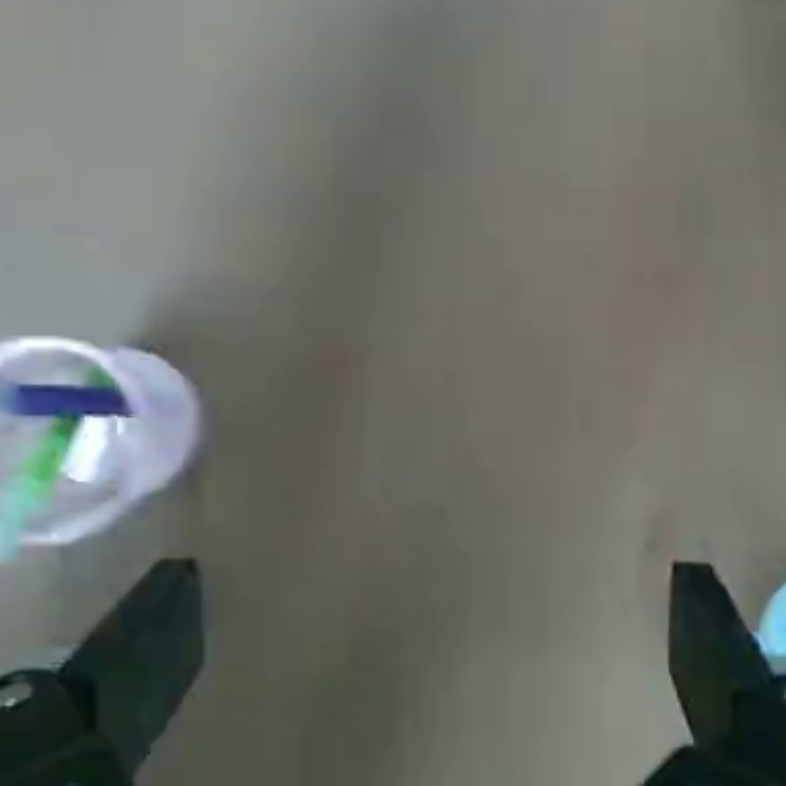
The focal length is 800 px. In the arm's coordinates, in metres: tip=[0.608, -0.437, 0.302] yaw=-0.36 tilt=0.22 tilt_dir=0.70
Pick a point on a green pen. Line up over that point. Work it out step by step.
Green pen: at (38, 474)
Spot straight below the gripper: (419, 436)
Error right in the picture ≈ -0.170 m
Error up in the picture ≈ -0.007 m
Picture right, in the arm's axes = (cos(yaw), sin(yaw)) = (cos(-0.36), sin(-0.36)) = (0.936, -0.352)
Picture up, in the arm's axes = (-sin(yaw), cos(yaw)) = (0.352, 0.936)
Move = error right * picture right + error up * picture up = -0.170 * (0.936, -0.352) + (-0.007) * (0.352, 0.936) = (-0.162, 0.053) m
New position = tip + move = (0.608, -0.437) + (-0.162, 0.053) = (0.446, -0.384) m
Length of the move = sqrt((-0.162)^2 + 0.053^2) = 0.170 m
Lined up before the move (within 0.02 m)? 0.170 >= 0.02, so no
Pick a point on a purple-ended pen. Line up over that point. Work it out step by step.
Purple-ended pen: at (62, 402)
Spot straight below the gripper: (419, 436)
Error right in the picture ≈ -0.167 m
Error up in the picture ≈ 0.024 m
Picture right, in the arm's axes = (cos(yaw), sin(yaw)) = (cos(-0.36), sin(-0.36)) = (0.936, -0.352)
Picture up, in the arm's axes = (-sin(yaw), cos(yaw)) = (0.352, 0.936)
Move = error right * picture right + error up * picture up = -0.167 * (0.936, -0.352) + 0.024 * (0.352, 0.936) = (-0.148, 0.081) m
New position = tip + move = (0.608, -0.437) + (-0.148, 0.081) = (0.460, -0.356) m
Length of the move = sqrt((-0.148)^2 + 0.081^2) = 0.169 m
Lined up before the move (within 0.02 m)? 0.169 >= 0.02, so no
